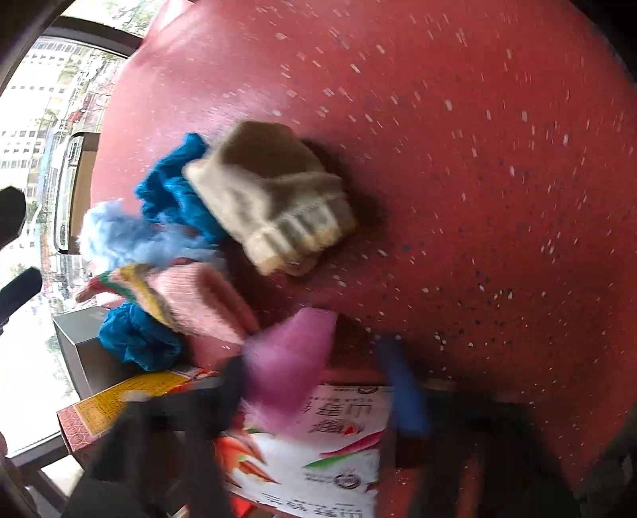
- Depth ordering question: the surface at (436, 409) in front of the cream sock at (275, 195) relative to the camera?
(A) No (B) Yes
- B
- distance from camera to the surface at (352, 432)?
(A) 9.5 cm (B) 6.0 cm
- A
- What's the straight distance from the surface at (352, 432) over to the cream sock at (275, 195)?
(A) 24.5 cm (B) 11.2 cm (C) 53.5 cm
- B
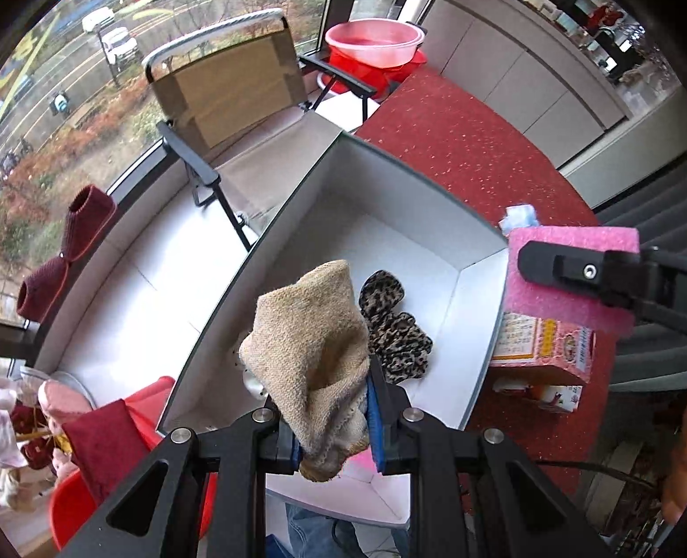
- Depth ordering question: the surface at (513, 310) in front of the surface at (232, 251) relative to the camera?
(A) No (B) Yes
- B
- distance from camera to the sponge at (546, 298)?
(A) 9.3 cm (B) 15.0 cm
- A
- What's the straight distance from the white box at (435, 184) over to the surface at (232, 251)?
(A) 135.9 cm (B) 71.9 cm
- B
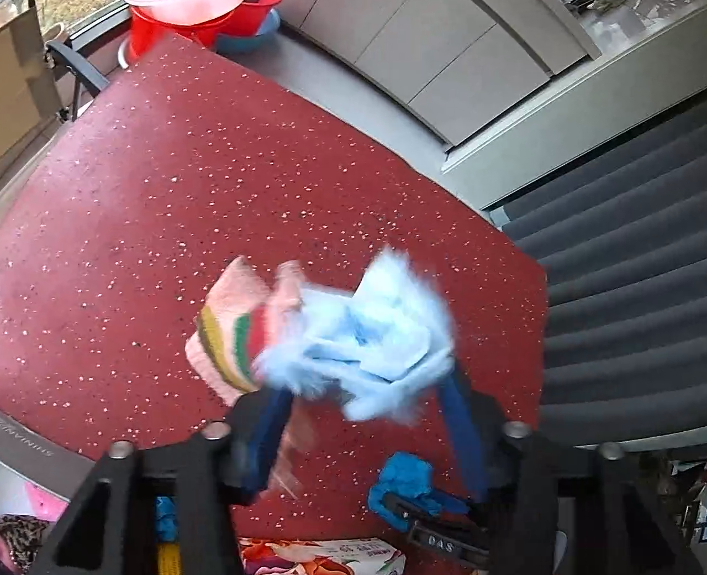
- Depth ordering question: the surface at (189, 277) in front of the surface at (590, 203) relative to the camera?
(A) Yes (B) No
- A
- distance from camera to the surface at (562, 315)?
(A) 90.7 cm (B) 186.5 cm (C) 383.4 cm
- A
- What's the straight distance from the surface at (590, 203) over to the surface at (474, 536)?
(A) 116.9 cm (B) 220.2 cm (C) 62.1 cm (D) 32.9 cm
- A
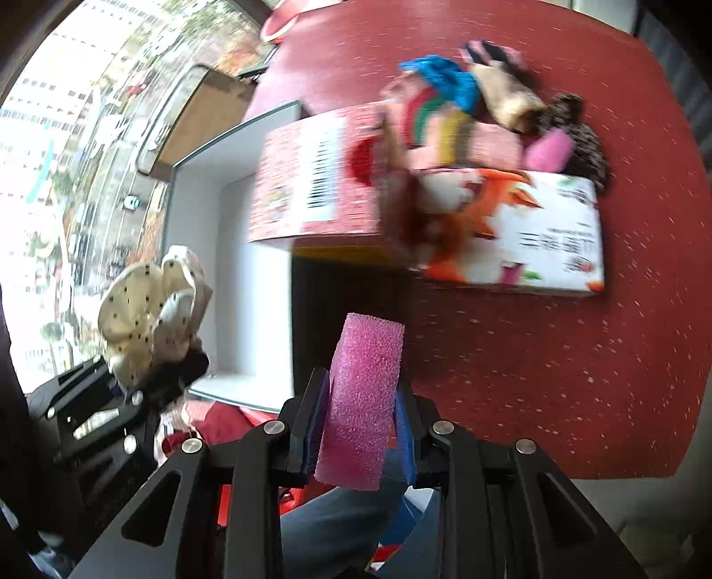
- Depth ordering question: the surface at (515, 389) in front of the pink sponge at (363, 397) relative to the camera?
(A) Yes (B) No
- B
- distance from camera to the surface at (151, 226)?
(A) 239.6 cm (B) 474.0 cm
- A
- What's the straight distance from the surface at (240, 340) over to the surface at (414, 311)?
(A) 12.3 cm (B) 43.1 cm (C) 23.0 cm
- C
